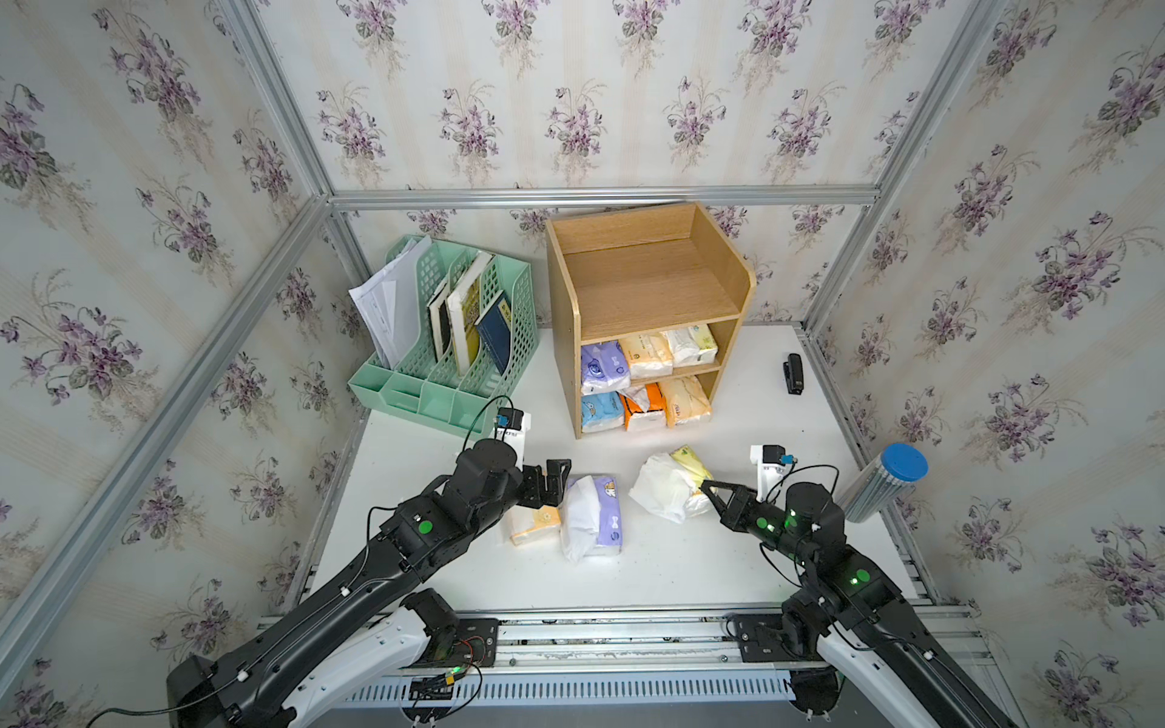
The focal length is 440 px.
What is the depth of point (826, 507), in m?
0.578
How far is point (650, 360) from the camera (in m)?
0.873
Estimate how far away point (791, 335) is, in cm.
121.8
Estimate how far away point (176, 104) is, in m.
0.626
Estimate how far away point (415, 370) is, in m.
1.093
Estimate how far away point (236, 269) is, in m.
0.739
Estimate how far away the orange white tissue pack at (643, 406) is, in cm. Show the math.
True size ≈ 10.4 cm
Edges: (619, 406), (667, 406)
Size in the image = 667 − 619 = 48 px
Distance from the camera = focal length × true size ÷ size in the image = 440 × 10.4 ÷ 48 = 95.3 cm
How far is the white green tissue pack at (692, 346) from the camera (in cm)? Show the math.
True size ≈ 9.9 cm
Edges: (669, 351), (716, 342)
Size in the image = √((716 − 669)² + (351 − 342)²) = 48 px
Distance from the camera = focal length × true size ÷ size in the image = 440 × 9.9 ÷ 48 = 90.8 cm
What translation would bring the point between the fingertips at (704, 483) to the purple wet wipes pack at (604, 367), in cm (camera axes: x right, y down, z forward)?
-17.2, -20.3, 7.7
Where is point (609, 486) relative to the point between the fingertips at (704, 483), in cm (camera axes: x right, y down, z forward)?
-16.2, 3.1, 9.6
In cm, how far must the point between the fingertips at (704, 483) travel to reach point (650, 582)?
21.9
